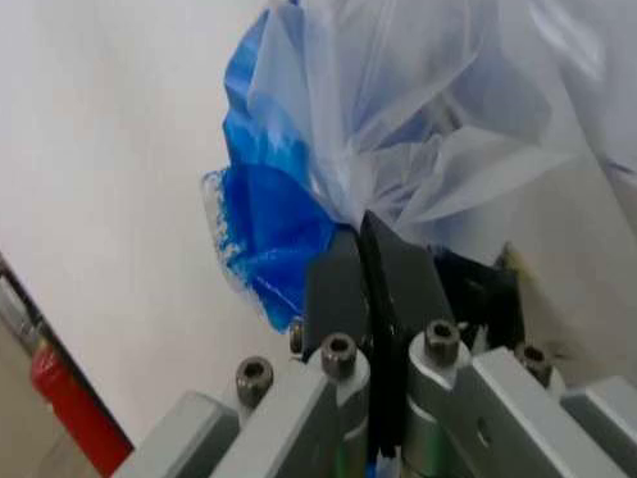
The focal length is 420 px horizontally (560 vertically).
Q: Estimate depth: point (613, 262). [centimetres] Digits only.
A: 30.8
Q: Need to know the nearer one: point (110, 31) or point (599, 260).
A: point (599, 260)
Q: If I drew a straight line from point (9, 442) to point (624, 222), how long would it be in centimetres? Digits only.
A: 211.5
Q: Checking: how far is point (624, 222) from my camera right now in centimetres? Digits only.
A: 29.7
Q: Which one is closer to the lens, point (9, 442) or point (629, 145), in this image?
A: point (629, 145)
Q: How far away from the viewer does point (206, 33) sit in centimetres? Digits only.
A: 37.8
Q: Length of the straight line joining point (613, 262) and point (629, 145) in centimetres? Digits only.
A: 6.6
